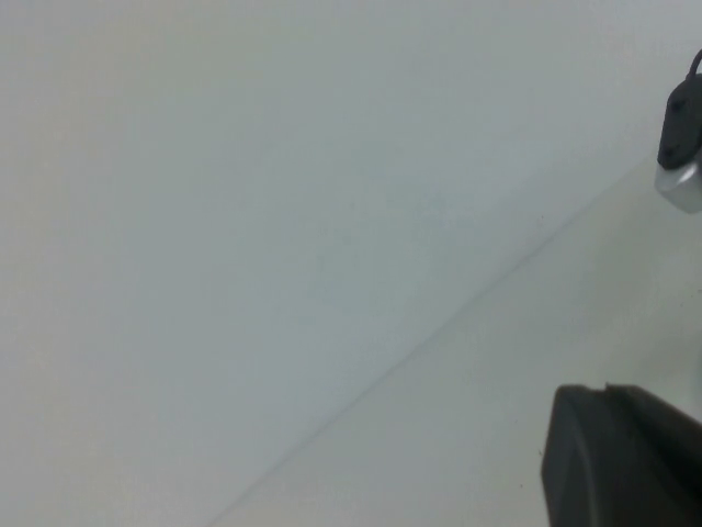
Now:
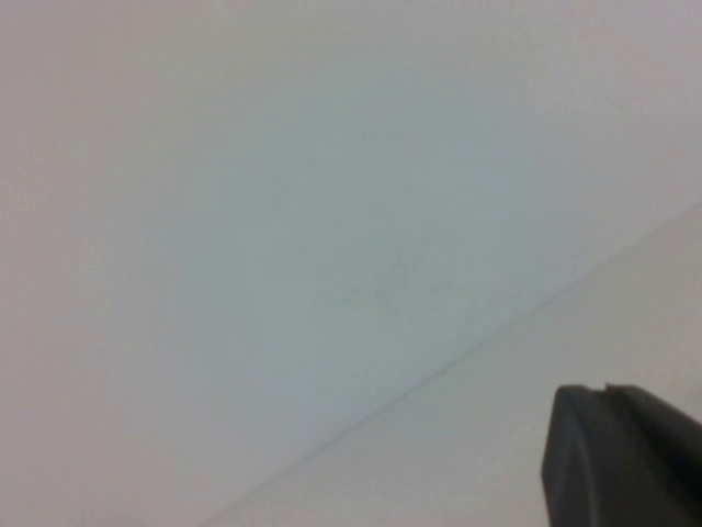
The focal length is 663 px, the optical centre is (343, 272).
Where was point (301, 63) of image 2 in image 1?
[166, 89]
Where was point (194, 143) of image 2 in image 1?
[58, 187]
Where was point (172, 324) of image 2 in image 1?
[62, 384]
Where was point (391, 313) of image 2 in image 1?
[303, 338]
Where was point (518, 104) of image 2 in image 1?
[404, 111]
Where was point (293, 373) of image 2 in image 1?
[206, 416]
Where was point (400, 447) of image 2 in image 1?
[329, 476]
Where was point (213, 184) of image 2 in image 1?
[86, 229]
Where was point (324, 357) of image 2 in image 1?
[237, 394]
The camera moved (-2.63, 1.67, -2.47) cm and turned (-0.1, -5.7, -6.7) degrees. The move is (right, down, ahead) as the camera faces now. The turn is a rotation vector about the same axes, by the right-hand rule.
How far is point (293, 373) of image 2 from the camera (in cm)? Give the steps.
Match in image 1: (206, 416)
Lens distortion: small
Without the rotation = (206, 416) rotated by (0.1, 5.7, 6.7) degrees = (258, 400)
Parallax in x = 258 - 293 = -35 px
Pixels from centre = 258 - 343 = -85 px
Depth = (focal length * move right - pixels from centre * move ahead) / parallax = (663 * (-2.63) - (-85) * (-2.47)) / (-35) = (-1743.69 - 209.95) / (-35) = -1953.64 / (-35) = 55.8 cm
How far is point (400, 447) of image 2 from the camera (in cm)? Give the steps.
Match in image 1: (329, 476)
Lens distortion: small
Without the rotation = (329, 476) rotated by (0.1, 5.7, 6.7) degrees = (371, 476)
Parallax in x = 371 - 400 = -29 px
Pixels from centre = 371 - 343 = 28 px
Depth = (focal length * move right - pixels from centre * move ahead) / parallax = (663 * (-2.63) - 28 * (-2.47)) / (-29) = (-1743.69 - (-69.16)) / (-29) = -1674.53 / (-29) = 57.7 cm
